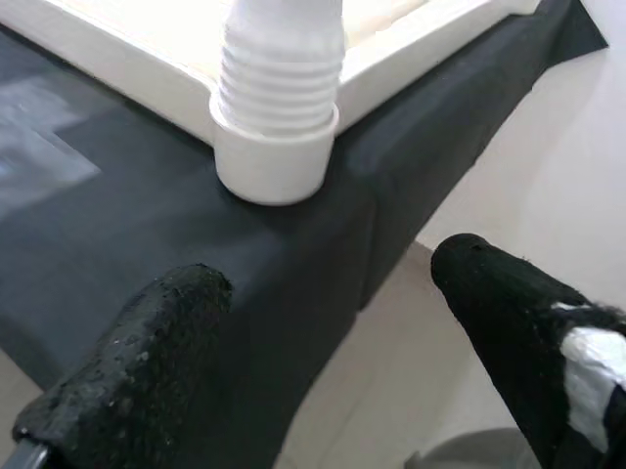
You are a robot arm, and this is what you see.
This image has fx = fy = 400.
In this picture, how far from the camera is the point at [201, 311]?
84 millimetres
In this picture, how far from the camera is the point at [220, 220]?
168 millimetres
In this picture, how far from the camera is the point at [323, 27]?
136 millimetres
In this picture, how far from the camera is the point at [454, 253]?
95 millimetres
